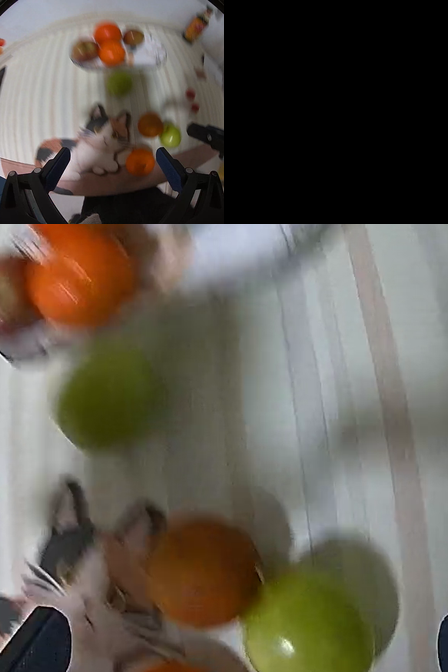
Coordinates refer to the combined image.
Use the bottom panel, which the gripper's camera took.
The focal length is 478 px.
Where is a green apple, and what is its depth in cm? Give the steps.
Pixel: (107, 396)
Opposite edges: (69, 438), (151, 362)
Size in the image = √((151 − 69)² + (438 − 362)²) = 112 px
Physical size ≈ 6.1 cm
Depth = focal length × physical size / size in the image = 478 × 6.1 / 112 = 26.0 cm
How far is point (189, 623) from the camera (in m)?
0.207
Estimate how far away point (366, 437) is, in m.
0.231
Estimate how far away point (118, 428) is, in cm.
24.5
